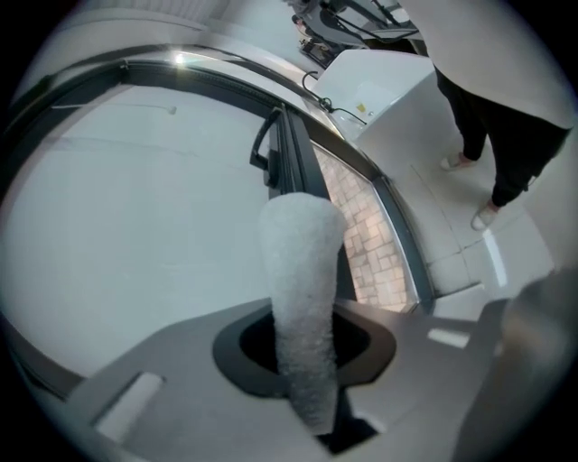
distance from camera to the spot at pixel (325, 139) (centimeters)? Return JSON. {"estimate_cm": 60.1}
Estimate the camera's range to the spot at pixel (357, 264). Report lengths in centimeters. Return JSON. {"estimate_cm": 104.0}
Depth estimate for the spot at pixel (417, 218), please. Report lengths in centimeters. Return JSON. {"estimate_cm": 67.3}
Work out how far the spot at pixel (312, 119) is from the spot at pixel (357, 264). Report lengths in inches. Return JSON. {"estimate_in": 41.2}
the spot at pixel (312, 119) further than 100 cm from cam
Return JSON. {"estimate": false}
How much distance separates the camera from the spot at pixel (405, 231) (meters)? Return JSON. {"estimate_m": 0.649}
